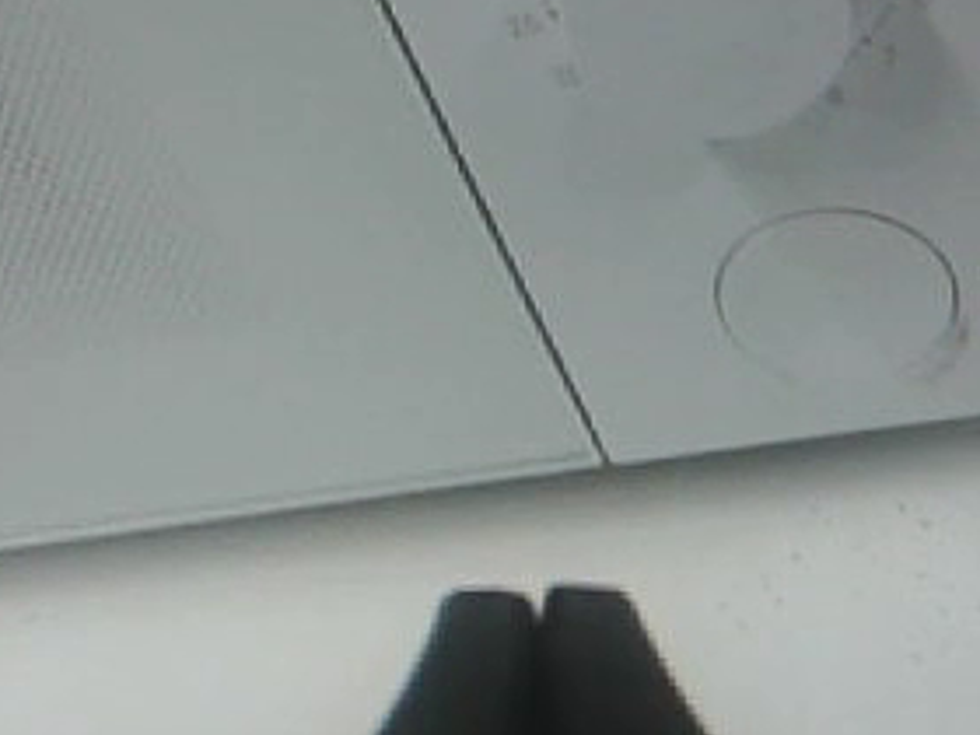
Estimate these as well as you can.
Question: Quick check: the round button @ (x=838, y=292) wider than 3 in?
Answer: no

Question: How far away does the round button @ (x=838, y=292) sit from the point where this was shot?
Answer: 26 cm

